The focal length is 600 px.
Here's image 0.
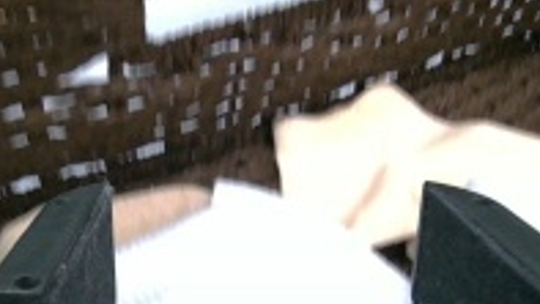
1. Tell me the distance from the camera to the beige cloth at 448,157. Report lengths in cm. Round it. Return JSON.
{"value_cm": 26}
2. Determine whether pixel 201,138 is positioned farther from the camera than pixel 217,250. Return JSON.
{"value": true}
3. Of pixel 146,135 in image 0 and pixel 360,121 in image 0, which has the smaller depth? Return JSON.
{"value": "pixel 146,135 in image 0"}
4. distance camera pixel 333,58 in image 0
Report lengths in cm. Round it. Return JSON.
{"value_cm": 25}
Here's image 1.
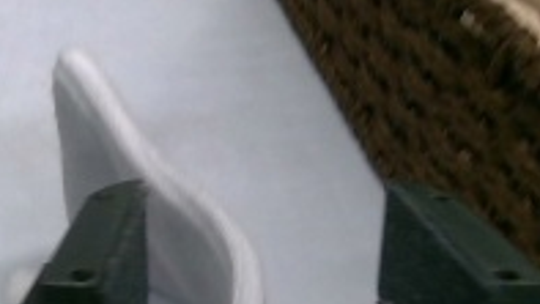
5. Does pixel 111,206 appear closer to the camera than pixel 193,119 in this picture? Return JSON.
{"value": true}
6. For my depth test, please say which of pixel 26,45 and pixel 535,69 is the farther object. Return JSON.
{"value": "pixel 26,45"}
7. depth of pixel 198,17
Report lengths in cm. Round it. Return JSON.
{"value_cm": 26}
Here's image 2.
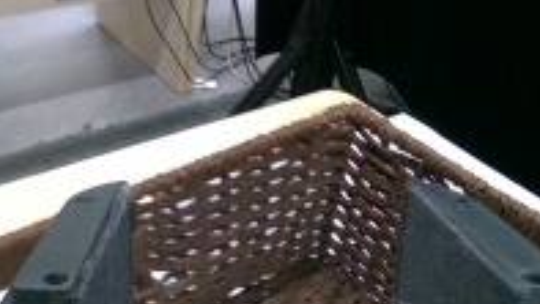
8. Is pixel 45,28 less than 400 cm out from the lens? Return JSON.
{"value": true}
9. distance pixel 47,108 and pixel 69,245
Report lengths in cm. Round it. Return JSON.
{"value_cm": 165}
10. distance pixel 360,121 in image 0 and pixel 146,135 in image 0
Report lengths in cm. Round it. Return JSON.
{"value_cm": 9}
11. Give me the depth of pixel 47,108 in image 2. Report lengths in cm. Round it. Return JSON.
{"value_cm": 161}
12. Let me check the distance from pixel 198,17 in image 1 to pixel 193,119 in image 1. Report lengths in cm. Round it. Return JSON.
{"value_cm": 6}
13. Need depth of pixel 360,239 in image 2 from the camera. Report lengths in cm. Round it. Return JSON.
{"value_cm": 36}
